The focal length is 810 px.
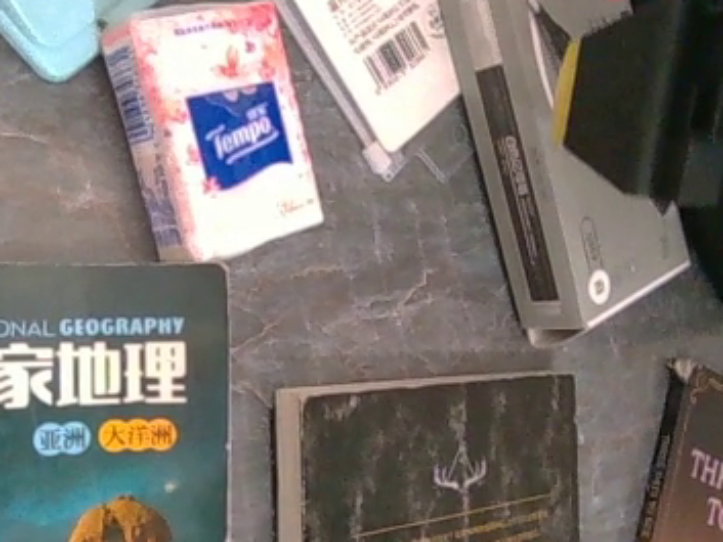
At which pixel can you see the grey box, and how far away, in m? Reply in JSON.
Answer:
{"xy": [521, 215], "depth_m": 0.337}

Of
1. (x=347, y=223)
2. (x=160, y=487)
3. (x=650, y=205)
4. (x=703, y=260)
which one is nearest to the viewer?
(x=160, y=487)

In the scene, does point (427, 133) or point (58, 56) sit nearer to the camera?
point (58, 56)

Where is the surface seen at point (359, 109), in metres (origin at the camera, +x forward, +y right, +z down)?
(0.311, -0.001, -0.062)

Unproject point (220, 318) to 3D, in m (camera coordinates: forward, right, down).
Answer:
(0.240, -0.043, 0.014)

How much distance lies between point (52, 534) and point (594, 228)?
234 millimetres

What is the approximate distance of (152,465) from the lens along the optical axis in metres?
0.237

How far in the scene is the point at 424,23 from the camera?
0.330 meters

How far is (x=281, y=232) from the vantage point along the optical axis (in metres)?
0.262

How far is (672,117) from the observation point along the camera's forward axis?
0.248m

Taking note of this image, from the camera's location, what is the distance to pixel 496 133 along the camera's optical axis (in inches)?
13.18

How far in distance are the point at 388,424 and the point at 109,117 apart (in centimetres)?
14.4

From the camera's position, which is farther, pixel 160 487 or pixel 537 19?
pixel 537 19

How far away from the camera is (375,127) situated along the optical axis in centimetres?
31.4

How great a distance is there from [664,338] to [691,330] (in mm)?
23

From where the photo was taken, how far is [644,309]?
411mm

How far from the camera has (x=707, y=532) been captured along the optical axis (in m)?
0.414

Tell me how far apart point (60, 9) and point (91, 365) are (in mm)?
106
